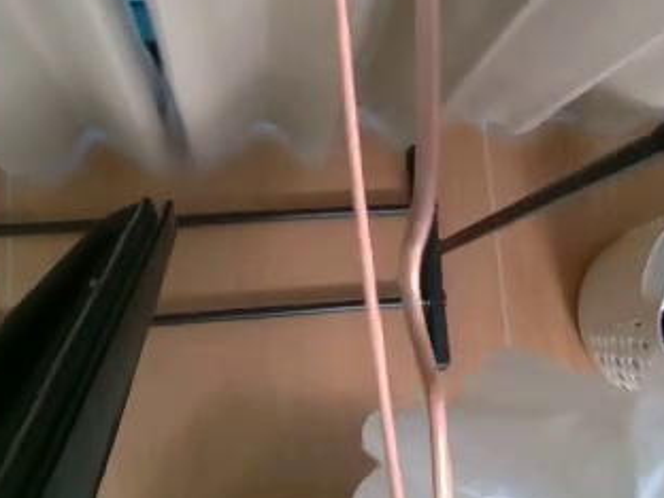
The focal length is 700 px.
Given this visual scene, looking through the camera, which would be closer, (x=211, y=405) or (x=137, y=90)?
(x=137, y=90)

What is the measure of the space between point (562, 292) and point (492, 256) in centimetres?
14.8

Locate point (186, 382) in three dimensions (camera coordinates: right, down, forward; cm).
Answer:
(-23.7, 21.8, 115.8)

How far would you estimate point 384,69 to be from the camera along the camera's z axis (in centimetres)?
100.1

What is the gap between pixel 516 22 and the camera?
2.383ft

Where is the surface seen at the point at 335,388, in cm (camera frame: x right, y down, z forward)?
(0.7, 23.6, 118.4)

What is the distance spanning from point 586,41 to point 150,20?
55.9 cm

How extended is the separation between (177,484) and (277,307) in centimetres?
32.5

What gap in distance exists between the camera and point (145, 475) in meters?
1.13

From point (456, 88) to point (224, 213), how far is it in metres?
0.47

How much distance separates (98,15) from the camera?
0.65 meters

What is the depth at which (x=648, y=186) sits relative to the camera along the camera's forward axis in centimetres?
130.9

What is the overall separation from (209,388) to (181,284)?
0.18 metres

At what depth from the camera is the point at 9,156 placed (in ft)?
3.48

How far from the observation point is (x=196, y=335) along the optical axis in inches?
46.13

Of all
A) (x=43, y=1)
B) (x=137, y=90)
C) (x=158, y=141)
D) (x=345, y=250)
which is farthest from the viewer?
(x=345, y=250)

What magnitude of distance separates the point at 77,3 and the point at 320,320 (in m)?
0.70

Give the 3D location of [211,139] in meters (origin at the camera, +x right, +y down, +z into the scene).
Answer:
(-0.181, -0.168, 1.068)

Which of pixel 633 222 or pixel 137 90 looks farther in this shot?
pixel 633 222

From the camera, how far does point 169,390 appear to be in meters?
1.15

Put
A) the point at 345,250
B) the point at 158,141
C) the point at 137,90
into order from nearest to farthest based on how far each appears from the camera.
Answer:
the point at 137,90 → the point at 158,141 → the point at 345,250

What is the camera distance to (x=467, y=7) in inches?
30.08

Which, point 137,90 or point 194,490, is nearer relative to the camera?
point 137,90
